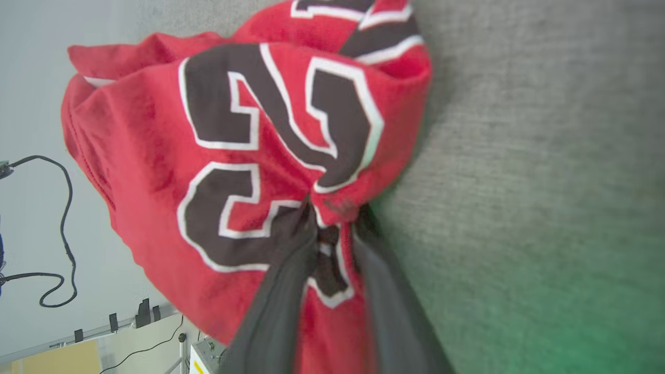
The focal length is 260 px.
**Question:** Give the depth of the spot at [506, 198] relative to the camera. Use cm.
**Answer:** 6.3cm

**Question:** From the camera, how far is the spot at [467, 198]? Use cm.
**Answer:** 6.9cm

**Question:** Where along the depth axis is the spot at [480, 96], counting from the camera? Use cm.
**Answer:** 6.1cm

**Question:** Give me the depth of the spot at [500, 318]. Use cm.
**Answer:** 7.0cm

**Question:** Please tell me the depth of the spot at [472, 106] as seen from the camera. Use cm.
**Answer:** 6.3cm

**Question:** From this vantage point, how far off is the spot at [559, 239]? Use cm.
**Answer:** 5.7cm

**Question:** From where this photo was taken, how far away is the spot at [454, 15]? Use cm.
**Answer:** 6.2cm

